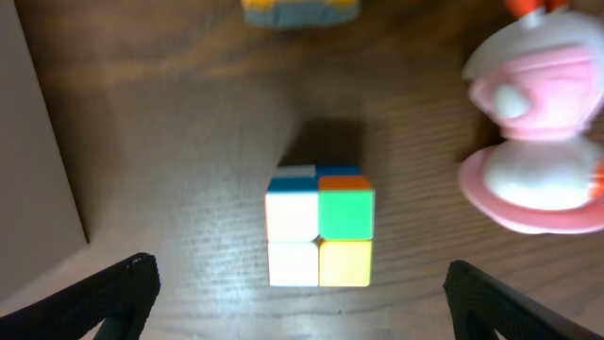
Suppose a light puff of air blows the white-and-pink toy slightly toward the camera's left. Do the white-and-pink toy and the colour cube at (319,196) end up closer together or further apart?
closer together

A point one quarter of the way from the colour cube at (319,196) toward the white-and-pink toy lies on which side of the colour cube at (319,196), left or right?
right

